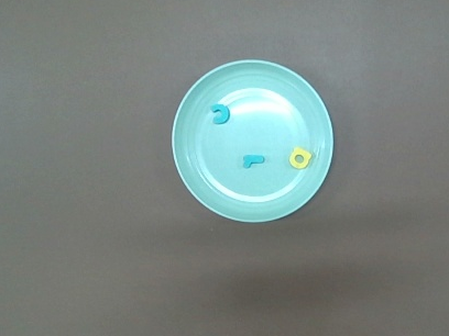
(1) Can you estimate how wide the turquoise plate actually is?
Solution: 19.7 centimetres
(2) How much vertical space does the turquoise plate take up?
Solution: 2.0 centimetres
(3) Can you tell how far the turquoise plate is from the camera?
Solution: 54.3 centimetres
